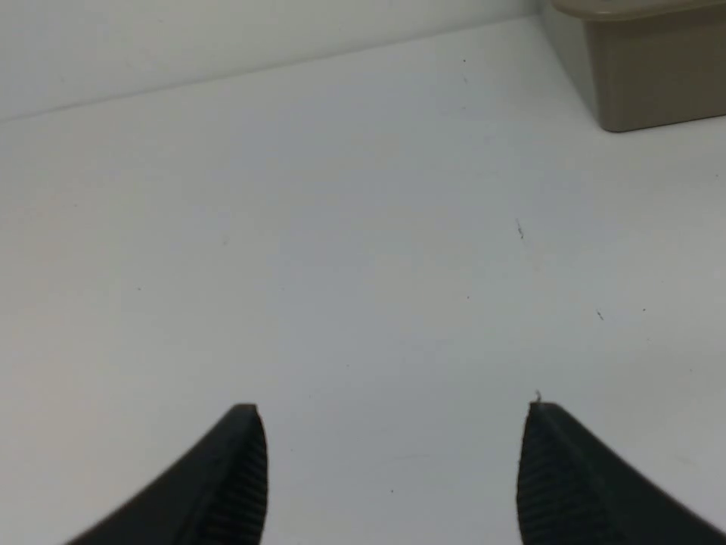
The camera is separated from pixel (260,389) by 30.5 cm.
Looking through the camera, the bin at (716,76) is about 37.4 cm away.
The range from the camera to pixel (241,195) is 42.0 cm.
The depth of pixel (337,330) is 32.4 cm.
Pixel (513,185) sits 38.6 cm from the camera.
